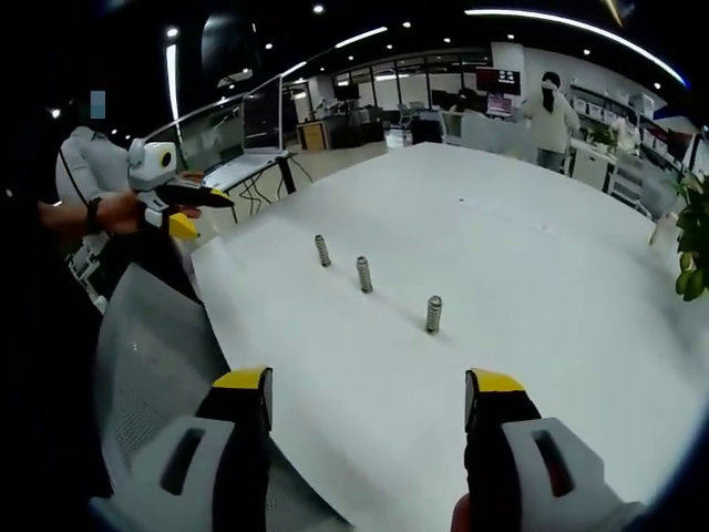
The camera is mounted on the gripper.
distance camera the surface at <372, 103>
In mm, please. Roughly is fine. Return JSON.
Answer: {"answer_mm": 4876}
Please report the distance between the lens and the surface at <338, 376>. In mm, please. Roughly is fine. Return JSON.
Answer: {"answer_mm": 248}
Distance from camera: which is greater, the surface at <517, 220> or the surface at <257, 229>? Return JSON.
Answer: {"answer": "surface at <257, 229>"}
Estimate the distance from the camera to the surface at <216, 156>. In mm, please. Roughly is fine. Return JSON.
Answer: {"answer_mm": 4604}
